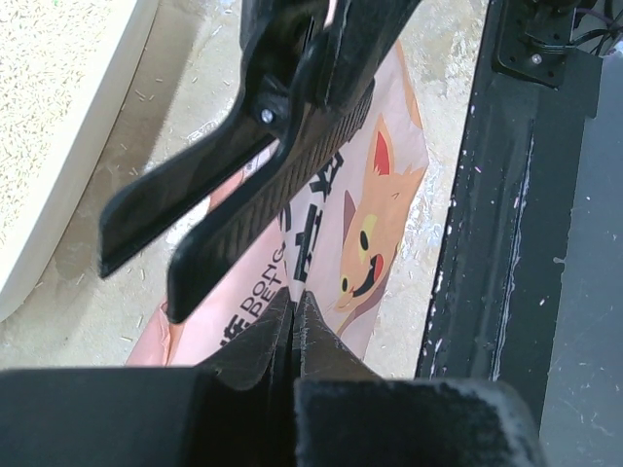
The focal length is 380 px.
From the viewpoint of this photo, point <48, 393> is 3.2 cm away.
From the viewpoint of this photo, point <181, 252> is 6.0 cm away.
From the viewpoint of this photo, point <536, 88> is 35.0 cm away.
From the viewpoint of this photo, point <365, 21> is 6.5 cm away.
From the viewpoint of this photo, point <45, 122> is 26.2 cm away.
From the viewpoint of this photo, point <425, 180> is 32.3 cm away.
